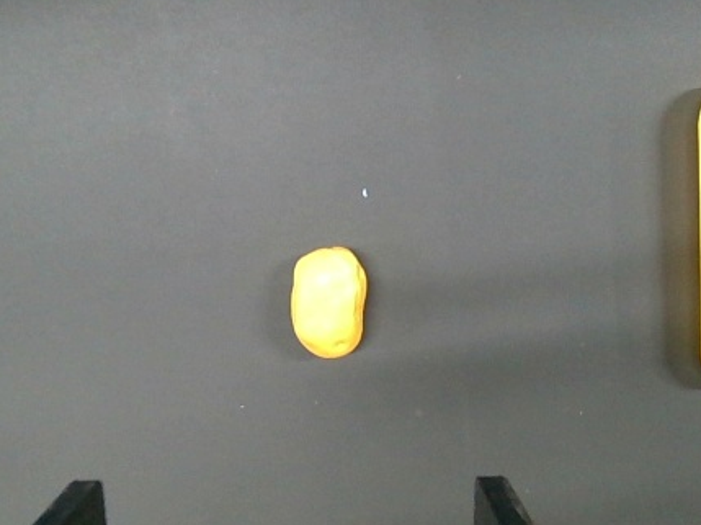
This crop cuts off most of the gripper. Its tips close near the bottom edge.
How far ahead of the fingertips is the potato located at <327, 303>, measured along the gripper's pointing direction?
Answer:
33.9 centimeters
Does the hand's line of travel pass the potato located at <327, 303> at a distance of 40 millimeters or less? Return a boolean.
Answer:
true
